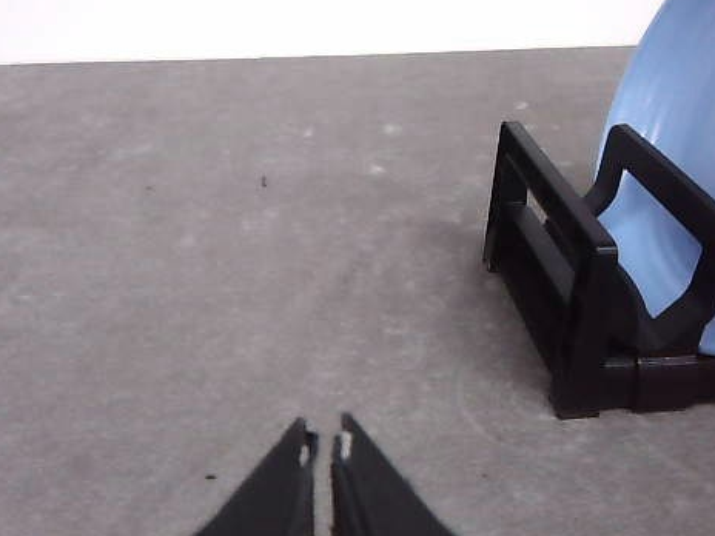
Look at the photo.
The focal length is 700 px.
From the viewpoint of this shot, is point (110, 120) under 100 cm away?
Answer: yes
Do you have the black rack in sight?
Answer: yes
